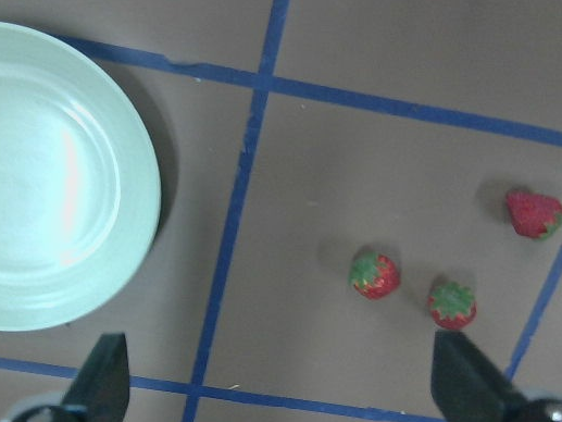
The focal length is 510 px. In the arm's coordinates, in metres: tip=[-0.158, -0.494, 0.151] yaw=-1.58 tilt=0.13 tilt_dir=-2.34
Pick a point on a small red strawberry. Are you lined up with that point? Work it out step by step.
Small red strawberry: at (375, 276)
Spot straight below the gripper: (238, 196)
Gap right in the picture ≈ 0.088 m
Gap up in the picture ≈ -0.050 m
Picture right, in the arm's axes = (cos(yaw), sin(yaw)) = (cos(-1.58), sin(-1.58)) = (-0.009, -1.000)
Picture up, in the arm's axes = (-sin(yaw), cos(yaw)) = (1.000, -0.009)
Move = gap right × picture right + gap up × picture up = 0.088 × (-0.009, -1.000) + (-0.050) × (1.000, -0.009) = (-0.051, -0.088) m
Goal = tip + move = (-0.158, -0.494) + (-0.051, -0.088) = (-0.209, -0.582) m
Length of the move = √((-0.051)² + (-0.088)²) = 0.102 m
Lined up (within 0.02 m)? 0.102 ≥ 0.02, so no
